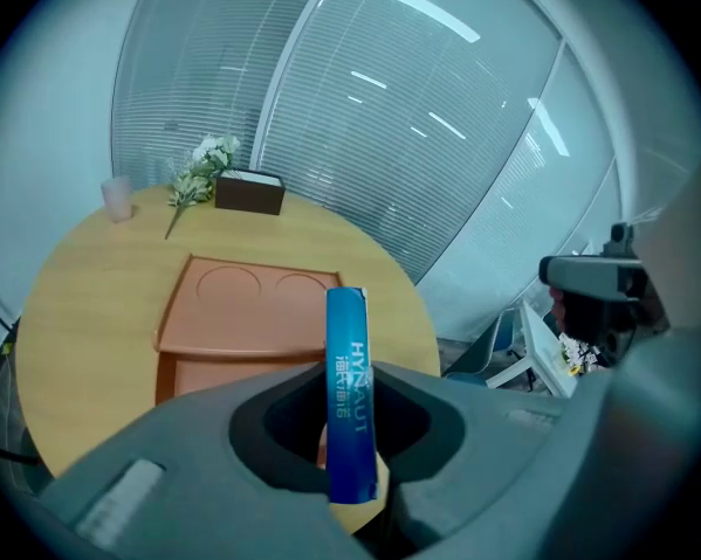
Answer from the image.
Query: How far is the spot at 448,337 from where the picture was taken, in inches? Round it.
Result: Looks like 69 inches.
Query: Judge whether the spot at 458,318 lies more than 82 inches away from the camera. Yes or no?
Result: no
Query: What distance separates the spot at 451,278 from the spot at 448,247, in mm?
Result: It comes to 283 millimeters.
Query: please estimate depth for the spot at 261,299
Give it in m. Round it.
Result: About 0.22 meters from the camera.
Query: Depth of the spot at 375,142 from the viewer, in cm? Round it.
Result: 63 centimeters or so.
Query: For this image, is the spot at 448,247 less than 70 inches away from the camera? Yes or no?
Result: yes
